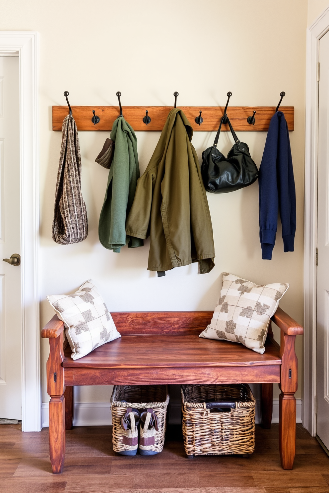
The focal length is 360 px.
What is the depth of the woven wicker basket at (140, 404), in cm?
178.8
